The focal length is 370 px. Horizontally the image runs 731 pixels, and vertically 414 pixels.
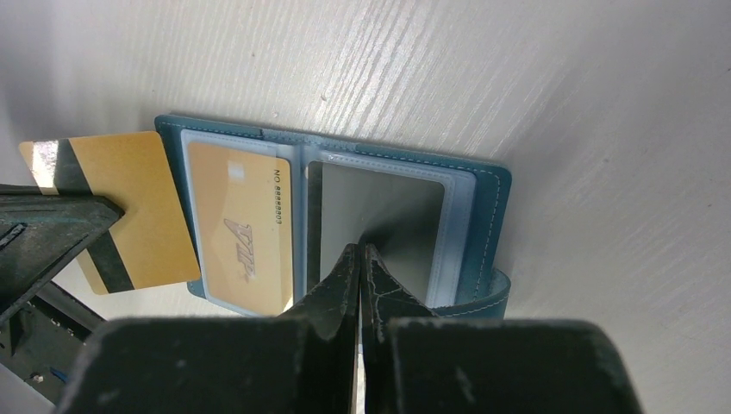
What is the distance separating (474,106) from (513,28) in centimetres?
2.6

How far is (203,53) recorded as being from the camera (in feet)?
0.516

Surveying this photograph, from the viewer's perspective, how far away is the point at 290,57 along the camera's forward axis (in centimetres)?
14.5

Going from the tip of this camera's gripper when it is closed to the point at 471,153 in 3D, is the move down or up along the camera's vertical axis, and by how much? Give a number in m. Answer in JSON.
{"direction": "up", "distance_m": 0.036}

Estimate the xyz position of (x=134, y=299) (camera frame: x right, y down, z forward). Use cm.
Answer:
(-15.2, 6.1, 24.5)

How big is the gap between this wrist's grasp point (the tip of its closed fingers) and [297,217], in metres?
0.031

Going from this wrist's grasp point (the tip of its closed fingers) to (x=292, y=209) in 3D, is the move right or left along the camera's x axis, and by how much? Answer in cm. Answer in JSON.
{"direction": "left", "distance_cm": 2.8}

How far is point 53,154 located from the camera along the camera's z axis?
0.521ft

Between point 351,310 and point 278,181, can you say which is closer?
point 351,310

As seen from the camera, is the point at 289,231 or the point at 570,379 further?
the point at 289,231

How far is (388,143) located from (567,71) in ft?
0.209

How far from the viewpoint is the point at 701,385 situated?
5.40 inches

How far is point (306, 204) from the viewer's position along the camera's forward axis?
0.158 m

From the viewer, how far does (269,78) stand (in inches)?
5.95

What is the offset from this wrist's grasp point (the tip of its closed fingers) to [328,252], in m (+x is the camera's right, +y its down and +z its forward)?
(-0.014, 0.002, 0.012)

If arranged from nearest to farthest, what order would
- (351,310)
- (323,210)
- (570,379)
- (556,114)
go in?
(570,379)
(351,310)
(556,114)
(323,210)

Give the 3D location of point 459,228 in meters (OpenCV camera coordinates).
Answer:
(0.036, 0.008, 0.139)

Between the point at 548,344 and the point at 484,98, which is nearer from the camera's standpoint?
the point at 548,344

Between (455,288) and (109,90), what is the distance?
190mm

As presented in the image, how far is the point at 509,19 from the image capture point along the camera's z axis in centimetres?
11.5

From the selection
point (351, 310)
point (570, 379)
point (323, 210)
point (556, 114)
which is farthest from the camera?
point (323, 210)

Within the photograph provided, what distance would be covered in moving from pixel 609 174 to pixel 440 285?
0.071m

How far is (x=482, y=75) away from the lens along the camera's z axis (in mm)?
124

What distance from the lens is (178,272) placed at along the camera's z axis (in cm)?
19.6

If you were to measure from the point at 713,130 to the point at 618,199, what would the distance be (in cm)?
3.0

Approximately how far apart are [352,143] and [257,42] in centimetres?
5.5

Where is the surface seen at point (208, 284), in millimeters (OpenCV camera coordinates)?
(-83, 41, 199)
